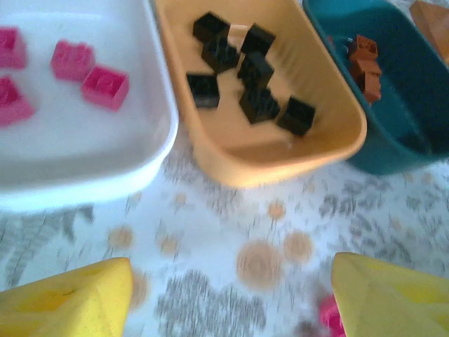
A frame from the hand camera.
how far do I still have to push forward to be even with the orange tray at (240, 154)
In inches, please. 7.3 in
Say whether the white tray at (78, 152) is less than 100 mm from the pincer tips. no
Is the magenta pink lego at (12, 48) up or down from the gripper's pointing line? up
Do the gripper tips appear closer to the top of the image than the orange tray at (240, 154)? no
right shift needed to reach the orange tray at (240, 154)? yes
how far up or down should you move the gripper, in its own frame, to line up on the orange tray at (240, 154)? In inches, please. 1.4 in down
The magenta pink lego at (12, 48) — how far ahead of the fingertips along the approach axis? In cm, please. 19.6 cm
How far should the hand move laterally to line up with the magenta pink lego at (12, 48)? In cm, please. 19.5 cm to the left
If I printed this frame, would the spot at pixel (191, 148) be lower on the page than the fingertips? no
